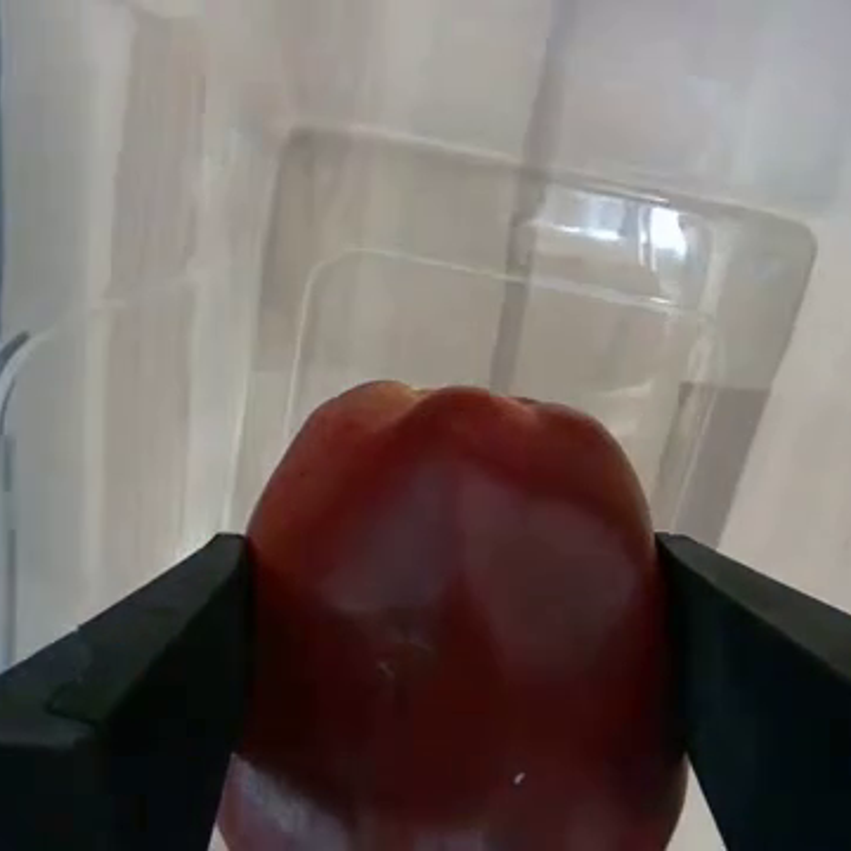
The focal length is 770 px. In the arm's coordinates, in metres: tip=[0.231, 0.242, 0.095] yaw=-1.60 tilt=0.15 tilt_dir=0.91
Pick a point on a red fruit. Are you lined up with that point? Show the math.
Red fruit: pixel (452, 618)
Going straight down, the gripper lands at: (453, 566)
Error right in the image ≈ 0.001 m
Error up in the image ≈ 0.003 m
Image right, in the arm's axes = (cos(yaw), sin(yaw)) = (cos(-1.60), sin(-1.60)) = (-0.029, -1.000)
Image up, in the arm's axes = (-sin(yaw), cos(yaw)) = (1.000, -0.029)
Move = error right × image right + error up × image up = 0.001 × (-0.029, -1.000) + 0.003 × (1.000, -0.029) = (0.003, -0.001) m
New position = tip + move = (0.231, 0.242) + (0.003, -0.001) = (0.234, 0.241) m
Distance to move = √(0.003² + (-0.001)²) = 0.003 m
Lined up (within 0.02 m)? 0.003 < 0.02, so yes
